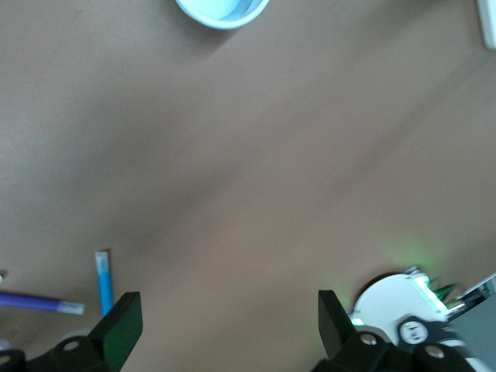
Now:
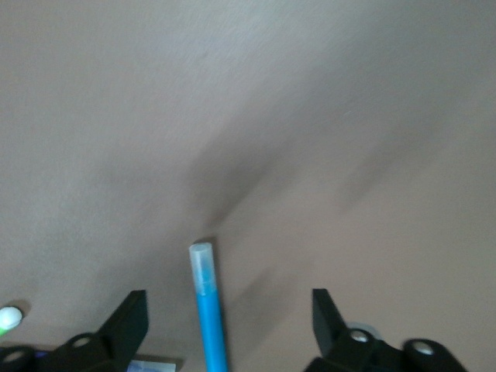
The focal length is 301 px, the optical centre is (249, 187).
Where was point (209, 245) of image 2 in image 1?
[106, 253]
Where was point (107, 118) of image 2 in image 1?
[57, 193]
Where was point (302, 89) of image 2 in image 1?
[158, 189]
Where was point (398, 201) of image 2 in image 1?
[205, 238]
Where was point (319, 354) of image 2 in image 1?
[163, 301]
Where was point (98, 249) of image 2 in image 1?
[48, 248]
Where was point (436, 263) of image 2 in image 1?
[225, 266]
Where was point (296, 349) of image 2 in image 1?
[151, 298]
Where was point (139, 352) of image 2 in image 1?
[66, 294]
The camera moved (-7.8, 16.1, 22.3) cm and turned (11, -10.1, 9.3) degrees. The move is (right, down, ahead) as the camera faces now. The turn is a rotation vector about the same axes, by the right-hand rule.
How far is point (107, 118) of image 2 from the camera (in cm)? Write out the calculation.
Same point in image 1: (57, 193)
Lens distortion: small
Corrected for the turn = (57, 193) rotated by (-11, 10.1, -9.3) degrees = (128, 274)
Parallax in y = 274 - 118 = 156 px
Pixels from centre = 274 - 187 = 87 px
Depth = (focal length · move down - pixels from centre · move ahead) / parallax = (301 · 16.1 - 87 · 22.3) / 156 = (4846.1 - 1940.1) / 156 = 2906 / 156 = 18.6 cm
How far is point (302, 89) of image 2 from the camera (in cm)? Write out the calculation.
Same point in image 1: (158, 189)
Lens distortion: small
Corrected for the turn = (158, 189) rotated by (-11, 10.1, -9.3) degrees = (218, 257)
Parallax in y = 257 - 89 = 168 px
Pixels from centre = 257 - 187 = 70 px
Depth = (focal length · move down - pixels from centre · move ahead) / parallax = (301 · 16.1 - 70 · 22.3) / 168 = (4846.1 - 1561) / 168 = 3285.1 / 168 = 19.6 cm
